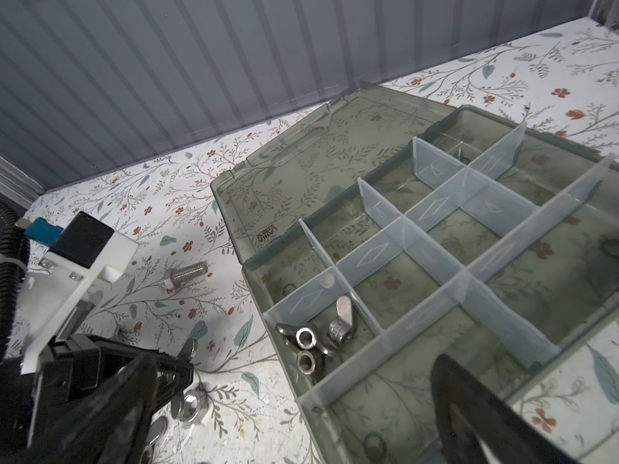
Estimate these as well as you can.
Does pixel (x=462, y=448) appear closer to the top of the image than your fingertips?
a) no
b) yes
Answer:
a
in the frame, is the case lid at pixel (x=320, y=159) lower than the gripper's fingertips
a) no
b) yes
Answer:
a
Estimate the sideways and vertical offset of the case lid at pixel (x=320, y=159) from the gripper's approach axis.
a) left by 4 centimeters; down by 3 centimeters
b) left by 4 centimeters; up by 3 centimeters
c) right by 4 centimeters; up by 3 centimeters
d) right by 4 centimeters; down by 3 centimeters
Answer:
d
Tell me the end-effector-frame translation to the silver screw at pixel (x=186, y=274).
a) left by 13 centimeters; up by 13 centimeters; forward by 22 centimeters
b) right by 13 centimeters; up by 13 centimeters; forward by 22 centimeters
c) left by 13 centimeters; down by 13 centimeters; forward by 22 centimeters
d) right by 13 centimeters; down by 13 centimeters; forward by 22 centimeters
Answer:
c
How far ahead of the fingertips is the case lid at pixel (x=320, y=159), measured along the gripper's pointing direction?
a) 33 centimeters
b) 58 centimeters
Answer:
a
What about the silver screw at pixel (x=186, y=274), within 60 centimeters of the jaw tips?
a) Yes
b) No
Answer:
a
